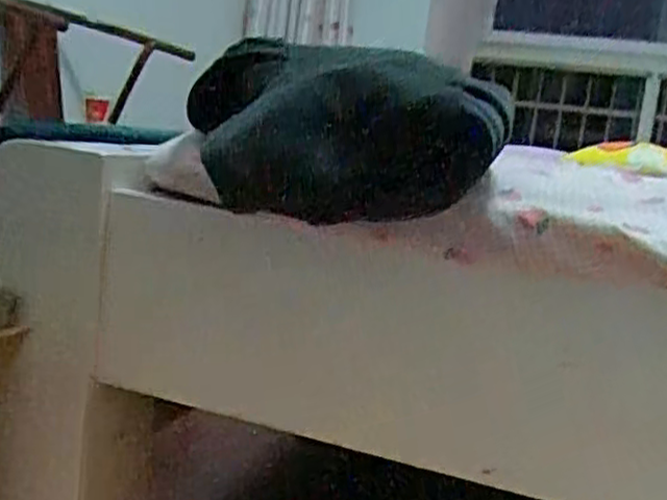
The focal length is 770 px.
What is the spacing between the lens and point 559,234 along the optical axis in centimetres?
50.9

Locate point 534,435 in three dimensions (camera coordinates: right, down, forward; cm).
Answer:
(18.1, 16.8, 69.2)

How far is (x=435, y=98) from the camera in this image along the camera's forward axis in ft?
1.70

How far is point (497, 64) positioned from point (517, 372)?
5.878ft

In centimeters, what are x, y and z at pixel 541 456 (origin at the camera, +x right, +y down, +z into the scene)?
(19.1, 19.0, 70.4)

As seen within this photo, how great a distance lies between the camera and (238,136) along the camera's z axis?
546mm

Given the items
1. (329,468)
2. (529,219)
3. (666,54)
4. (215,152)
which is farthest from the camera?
(666,54)

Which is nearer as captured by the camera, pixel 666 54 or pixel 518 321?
pixel 518 321

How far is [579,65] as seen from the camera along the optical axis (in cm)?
246.8

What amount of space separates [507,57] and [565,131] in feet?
2.12

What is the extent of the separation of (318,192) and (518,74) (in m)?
1.91

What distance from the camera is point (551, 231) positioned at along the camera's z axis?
50.9 centimetres

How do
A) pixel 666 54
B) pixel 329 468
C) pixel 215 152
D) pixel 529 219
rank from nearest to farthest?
pixel 529 219
pixel 215 152
pixel 329 468
pixel 666 54

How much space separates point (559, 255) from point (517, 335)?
10.4 centimetres

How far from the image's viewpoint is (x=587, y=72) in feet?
8.28

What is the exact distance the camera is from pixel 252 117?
52.3 cm

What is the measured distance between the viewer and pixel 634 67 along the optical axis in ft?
8.47

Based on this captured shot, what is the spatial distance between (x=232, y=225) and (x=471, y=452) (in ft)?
1.04

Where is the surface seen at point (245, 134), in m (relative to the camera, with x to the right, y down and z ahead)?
(-0.062, -0.081, 0.537)

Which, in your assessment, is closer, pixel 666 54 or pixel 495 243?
pixel 495 243

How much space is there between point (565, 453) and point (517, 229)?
0.28m

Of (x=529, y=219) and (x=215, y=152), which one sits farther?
(x=215, y=152)

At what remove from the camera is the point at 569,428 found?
687 mm
